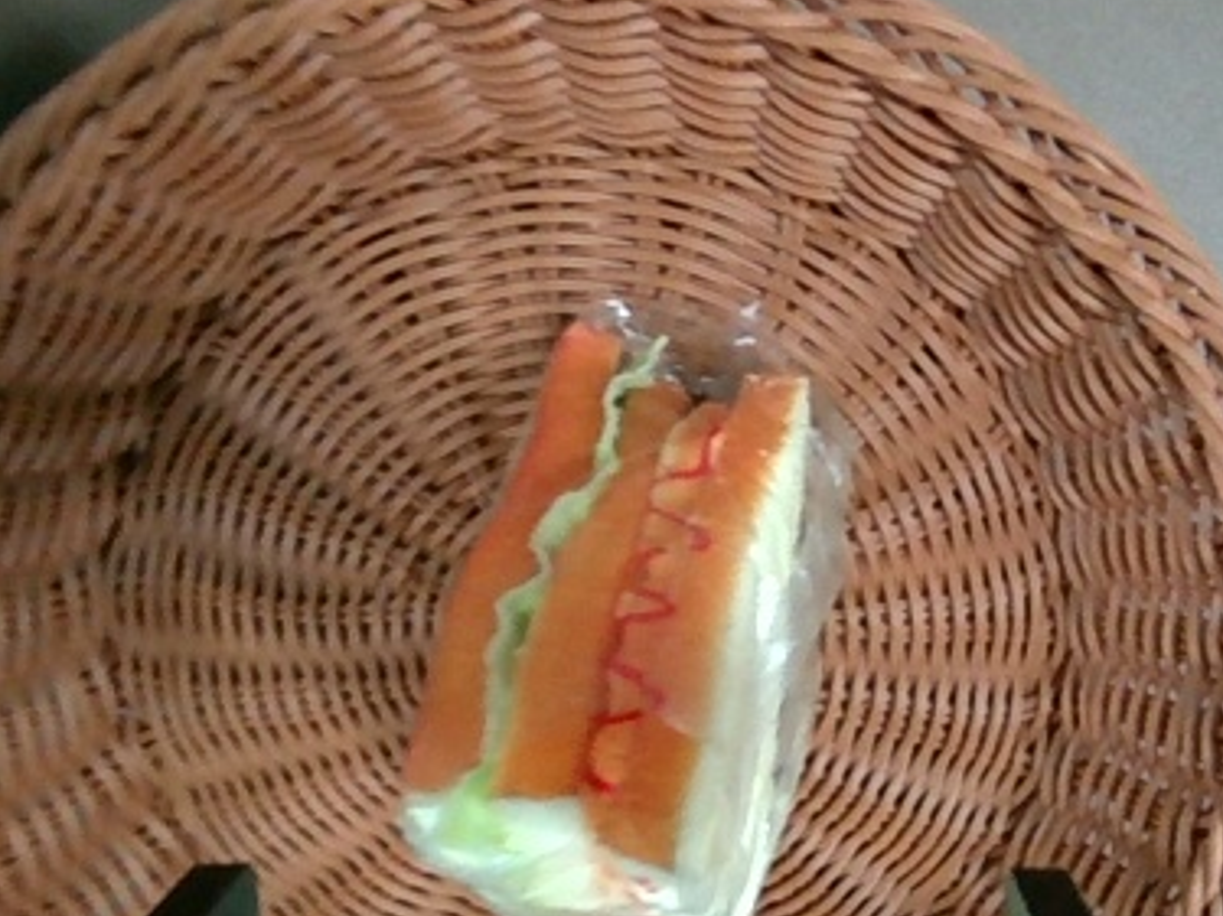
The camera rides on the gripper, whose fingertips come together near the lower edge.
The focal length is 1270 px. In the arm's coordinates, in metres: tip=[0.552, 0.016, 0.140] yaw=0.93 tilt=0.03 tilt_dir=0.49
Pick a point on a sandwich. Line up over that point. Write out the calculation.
Sandwich: at (627, 650)
Going straight down, the gripper lands at: (643, 879)
Gap right in the picture ≈ -0.002 m
Gap up in the picture ≈ 0.023 m
Picture right, in the arm's axes = (cos(yaw), sin(yaw)) = (cos(0.93), sin(0.93)) = (0.598, 0.802)
Picture up, in the arm's axes = (-sin(yaw), cos(yaw)) = (-0.802, 0.598)
Move = gap right · picture right + gap up · picture up = -0.002 · (0.598, 0.802) + 0.023 · (-0.802, 0.598) = (-0.020, 0.012) m
Goal = tip + move = (0.552, 0.016) + (-0.020, 0.012) = (0.532, 0.028) m
Length of the move = √((-0.020)² + 0.012²) = 0.023 m
Lined up before the move (within 0.02 m)? 0.023 ≥ 0.02, so no
